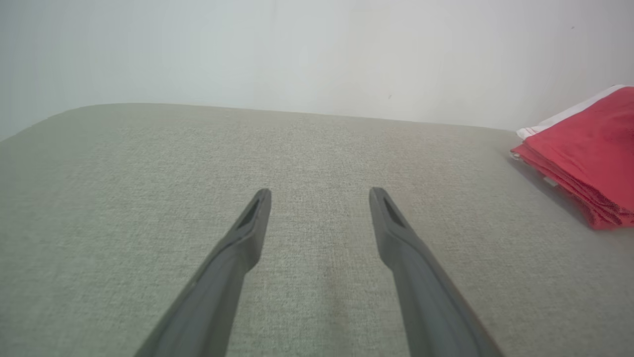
distance from camera to point 296,278: 0.159 metres
point 538,39 z-depth: 0.514 metres
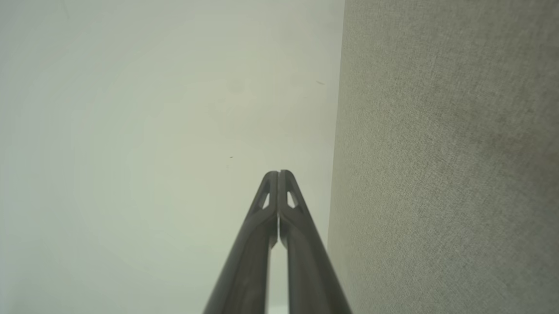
distance from camera to point 442,110: 0.174 metres
point 477,70 z-depth: 0.142 metres
